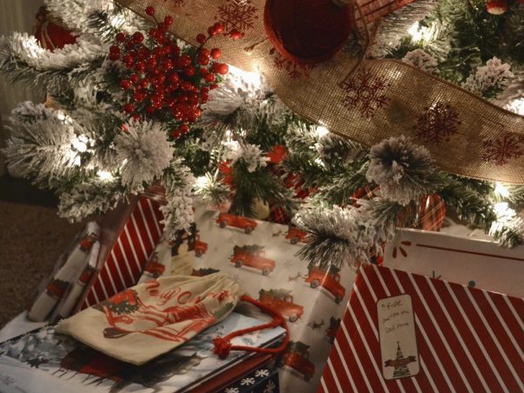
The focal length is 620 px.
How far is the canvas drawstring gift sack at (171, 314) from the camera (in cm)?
95.1
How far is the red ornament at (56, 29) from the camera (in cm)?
124.4
